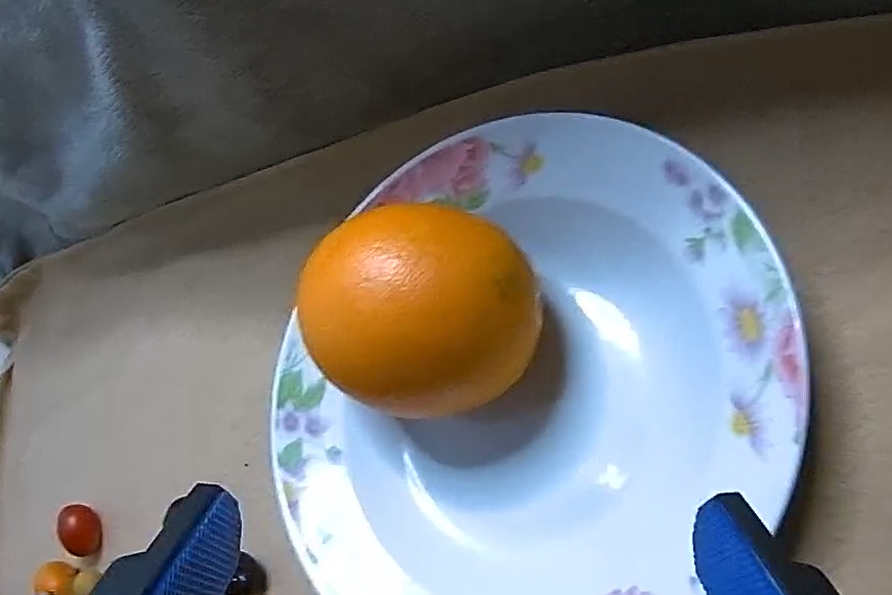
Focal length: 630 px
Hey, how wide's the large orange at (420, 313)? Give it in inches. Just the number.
2.8

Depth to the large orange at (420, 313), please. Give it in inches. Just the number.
6.6

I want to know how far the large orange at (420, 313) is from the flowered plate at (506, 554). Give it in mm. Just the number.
83

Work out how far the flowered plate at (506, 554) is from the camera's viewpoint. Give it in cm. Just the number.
19.0

